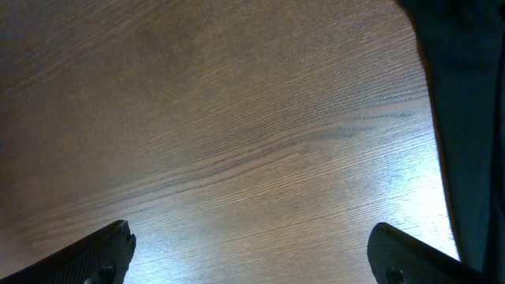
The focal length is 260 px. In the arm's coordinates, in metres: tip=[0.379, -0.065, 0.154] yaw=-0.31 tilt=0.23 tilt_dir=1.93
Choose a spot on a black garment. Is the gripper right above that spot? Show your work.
Black garment: at (460, 26)
Where the gripper would land: (275, 136)
Error right in the picture ~ 0.142 m
Error up in the picture ~ 0.095 m
Picture right, in the arm's axes = (cos(yaw), sin(yaw)) = (cos(-0.31), sin(-0.31)) = (0.952, -0.305)
Picture up, in the arm's axes = (-sin(yaw), cos(yaw)) = (0.305, 0.952)
Move = error right * picture right + error up * picture up = 0.142 * (0.952, -0.305) + 0.095 * (0.305, 0.952) = (0.164, 0.047) m
New position = tip + move = (0.379, -0.065) + (0.164, 0.047) = (0.543, -0.018) m
Distance to move = sqrt(0.164**2 + 0.047**2) = 0.171 m
Lined up (within 0.02 m)? 0.171 >= 0.02, so no
